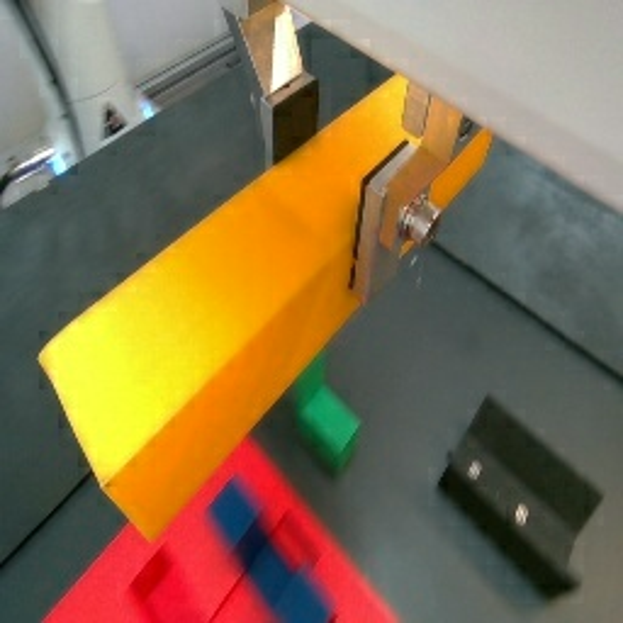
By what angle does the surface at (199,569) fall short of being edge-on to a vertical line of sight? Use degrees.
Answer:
88
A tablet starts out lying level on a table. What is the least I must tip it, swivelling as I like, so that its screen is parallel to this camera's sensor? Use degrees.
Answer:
40
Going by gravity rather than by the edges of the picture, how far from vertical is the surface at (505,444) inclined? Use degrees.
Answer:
38
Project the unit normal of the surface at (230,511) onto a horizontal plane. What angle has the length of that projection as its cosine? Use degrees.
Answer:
87
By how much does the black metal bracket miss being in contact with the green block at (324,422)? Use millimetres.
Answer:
87
